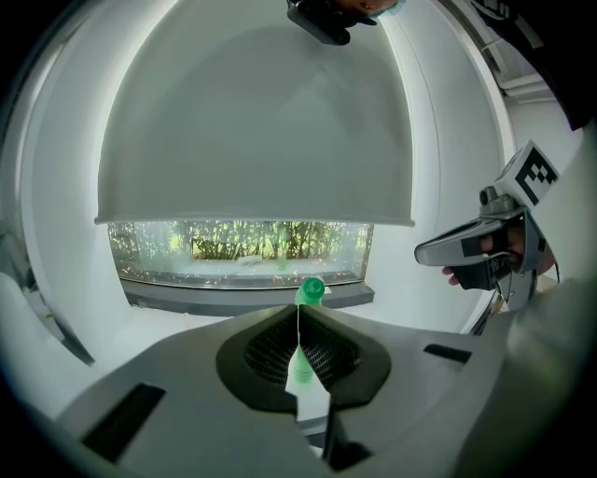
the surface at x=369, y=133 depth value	9.0 in
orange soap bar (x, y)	Not in frame
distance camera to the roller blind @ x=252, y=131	7.8 in
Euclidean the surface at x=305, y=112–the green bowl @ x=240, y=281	Not visible
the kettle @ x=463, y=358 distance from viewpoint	Can't see any kettle
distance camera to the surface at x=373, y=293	17.9 in
